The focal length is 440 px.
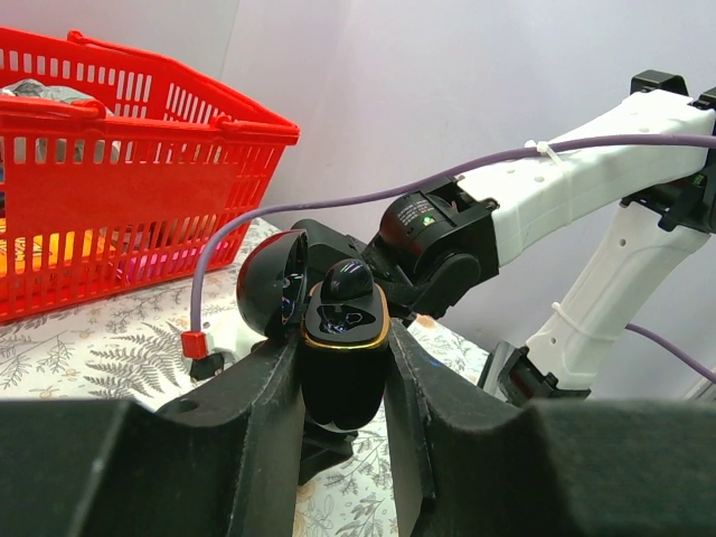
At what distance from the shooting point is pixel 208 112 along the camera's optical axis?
685 mm

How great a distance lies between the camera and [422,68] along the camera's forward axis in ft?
2.41

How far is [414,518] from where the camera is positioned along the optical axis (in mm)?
78

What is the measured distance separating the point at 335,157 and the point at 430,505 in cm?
82.5

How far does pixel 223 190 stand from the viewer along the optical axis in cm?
56.7

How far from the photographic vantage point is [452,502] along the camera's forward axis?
0.06m

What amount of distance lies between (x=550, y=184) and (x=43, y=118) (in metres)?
0.39

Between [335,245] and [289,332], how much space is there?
17.5 centimetres

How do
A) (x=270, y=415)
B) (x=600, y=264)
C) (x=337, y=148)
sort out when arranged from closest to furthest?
1. (x=270, y=415)
2. (x=600, y=264)
3. (x=337, y=148)

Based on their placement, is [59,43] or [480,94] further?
[480,94]

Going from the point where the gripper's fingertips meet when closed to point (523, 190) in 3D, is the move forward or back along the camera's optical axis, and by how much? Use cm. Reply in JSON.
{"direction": "forward", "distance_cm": 15.2}

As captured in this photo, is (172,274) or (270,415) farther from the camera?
(172,274)

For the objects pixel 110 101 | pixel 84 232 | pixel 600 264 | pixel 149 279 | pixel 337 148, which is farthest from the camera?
pixel 337 148

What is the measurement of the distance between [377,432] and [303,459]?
0.471 ft

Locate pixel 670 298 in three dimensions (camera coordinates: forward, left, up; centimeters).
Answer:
(67.2, -49.8, -4.0)

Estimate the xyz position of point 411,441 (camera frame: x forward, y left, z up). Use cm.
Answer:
(7.5, -1.1, -2.9)

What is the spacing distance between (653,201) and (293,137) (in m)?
0.42

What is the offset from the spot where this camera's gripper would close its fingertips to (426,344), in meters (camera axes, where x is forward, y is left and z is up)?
(0.568, -0.128, -0.099)

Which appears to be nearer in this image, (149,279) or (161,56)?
(149,279)

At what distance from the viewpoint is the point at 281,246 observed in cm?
12.1

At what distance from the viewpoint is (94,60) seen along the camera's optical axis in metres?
0.63

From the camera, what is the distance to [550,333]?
45.9 centimetres

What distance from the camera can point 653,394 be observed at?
2.374 ft

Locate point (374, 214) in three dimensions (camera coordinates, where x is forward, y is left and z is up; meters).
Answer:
(0.845, -0.048, 0.112)

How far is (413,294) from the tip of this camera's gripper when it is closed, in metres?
0.15

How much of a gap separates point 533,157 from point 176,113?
0.61 m

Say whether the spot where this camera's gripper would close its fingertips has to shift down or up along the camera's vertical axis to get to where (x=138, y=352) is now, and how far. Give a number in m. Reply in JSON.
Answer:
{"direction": "down", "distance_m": 0.070}
